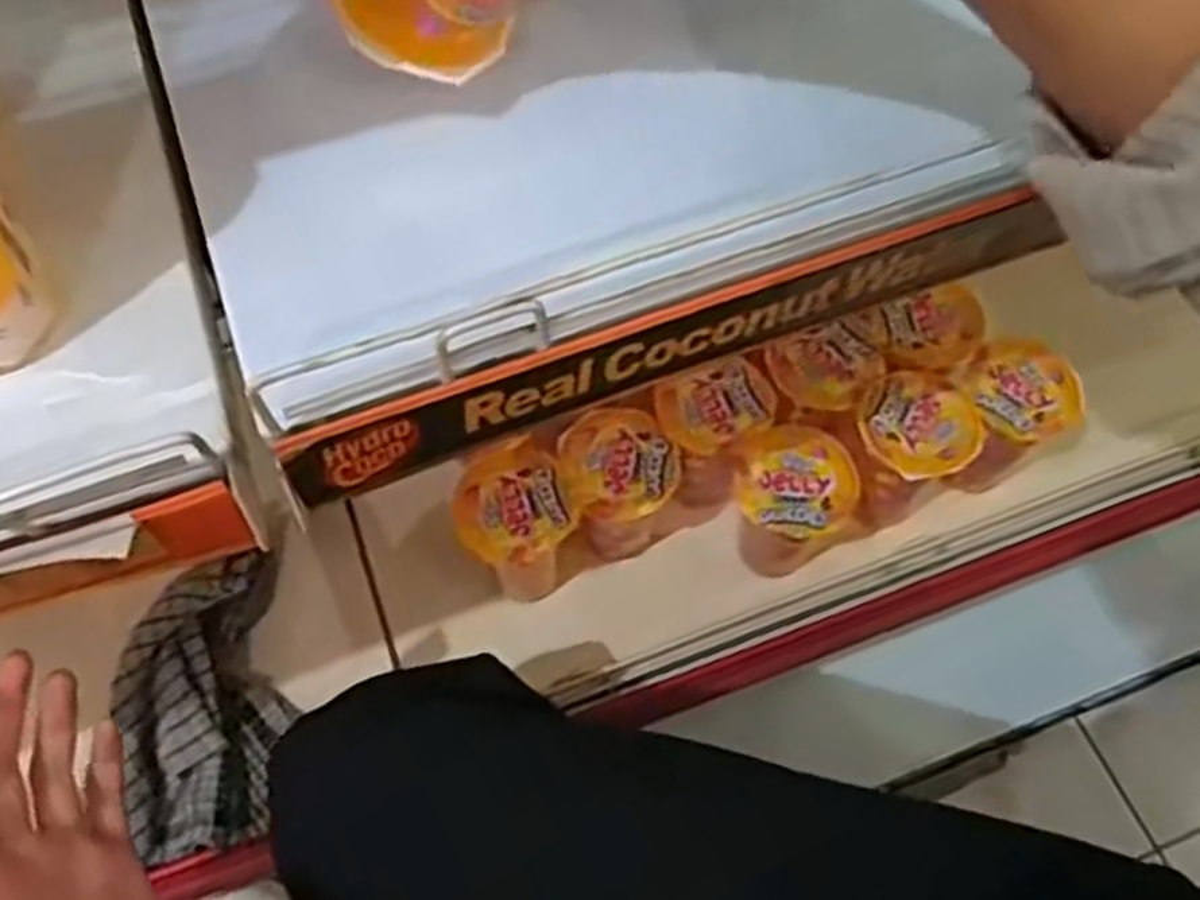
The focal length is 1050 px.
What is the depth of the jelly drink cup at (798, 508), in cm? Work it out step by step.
Opposite edges: (790, 423), (790, 573)
Real span ≈ 9.5 cm
Apparent span = 573 - 423 = 150 px
Distance from the camera = focal length · real span / apparent span = 1050 · 9.5 / 150 = 66.5 cm
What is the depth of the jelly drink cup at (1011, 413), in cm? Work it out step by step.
Opposite edges: (996, 338), (996, 483)
Real span ≈ 9.4 cm
Apparent span = 483 - 338 = 145 px
Distance from the camera = focal length · real span / apparent span = 1050 · 9.4 / 145 = 68.1 cm
